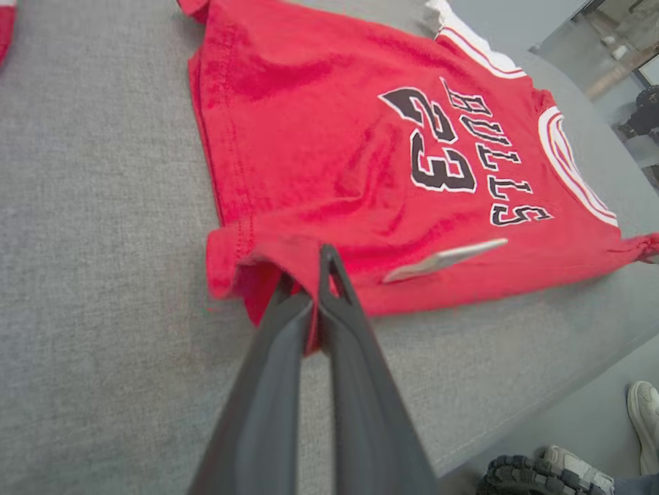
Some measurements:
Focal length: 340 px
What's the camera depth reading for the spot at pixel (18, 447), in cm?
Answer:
10.0 centimetres
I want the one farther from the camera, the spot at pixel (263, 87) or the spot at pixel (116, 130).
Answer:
The spot at pixel (263, 87)
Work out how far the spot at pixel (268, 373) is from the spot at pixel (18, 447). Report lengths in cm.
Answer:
10.9 centimetres
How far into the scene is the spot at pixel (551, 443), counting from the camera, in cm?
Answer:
67.7 centimetres
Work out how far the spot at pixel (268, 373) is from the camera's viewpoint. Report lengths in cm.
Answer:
6.2 centimetres
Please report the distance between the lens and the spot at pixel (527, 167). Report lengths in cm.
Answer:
33.7 centimetres
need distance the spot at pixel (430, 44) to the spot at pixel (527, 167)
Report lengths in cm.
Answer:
15.3 centimetres
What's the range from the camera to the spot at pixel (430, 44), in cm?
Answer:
32.6 centimetres
